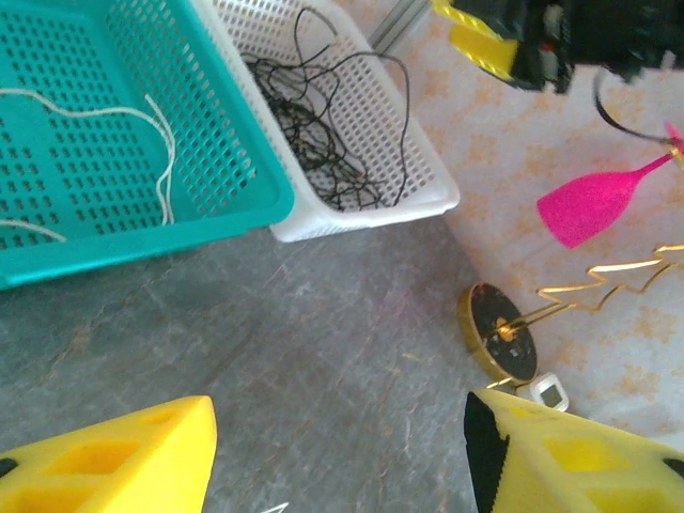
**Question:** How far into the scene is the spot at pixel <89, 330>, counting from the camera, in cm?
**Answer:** 29.5 centimetres.

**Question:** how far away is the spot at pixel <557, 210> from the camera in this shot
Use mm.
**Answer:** It's roughly 559 millimetres from the lens.

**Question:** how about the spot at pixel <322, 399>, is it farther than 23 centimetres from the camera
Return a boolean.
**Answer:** true

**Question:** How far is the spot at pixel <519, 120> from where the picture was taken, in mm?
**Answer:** It's 651 millimetres away.

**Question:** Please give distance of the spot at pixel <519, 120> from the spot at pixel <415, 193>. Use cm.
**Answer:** 24.7 centimetres

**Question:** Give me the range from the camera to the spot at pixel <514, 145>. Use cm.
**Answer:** The depth is 66.5 centimetres.

